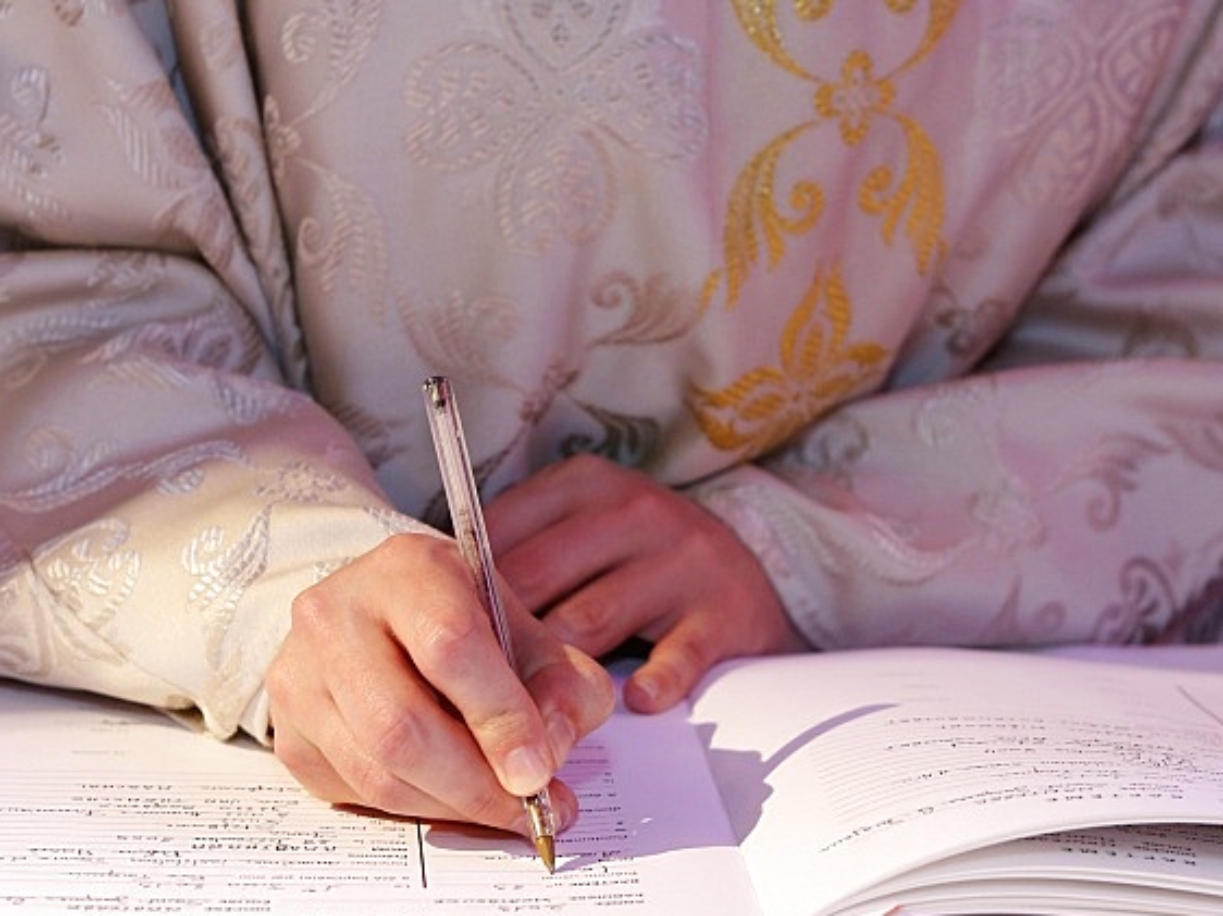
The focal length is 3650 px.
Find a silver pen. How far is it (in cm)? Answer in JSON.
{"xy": [477, 562], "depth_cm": 89.7}
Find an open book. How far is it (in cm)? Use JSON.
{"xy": [721, 847], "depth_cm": 87.2}
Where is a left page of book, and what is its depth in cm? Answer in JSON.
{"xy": [249, 862], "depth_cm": 86.0}
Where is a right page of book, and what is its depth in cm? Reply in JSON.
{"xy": [1097, 766], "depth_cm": 87.9}
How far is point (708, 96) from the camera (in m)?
1.085
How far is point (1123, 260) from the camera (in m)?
1.184
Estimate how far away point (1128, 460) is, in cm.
114.4
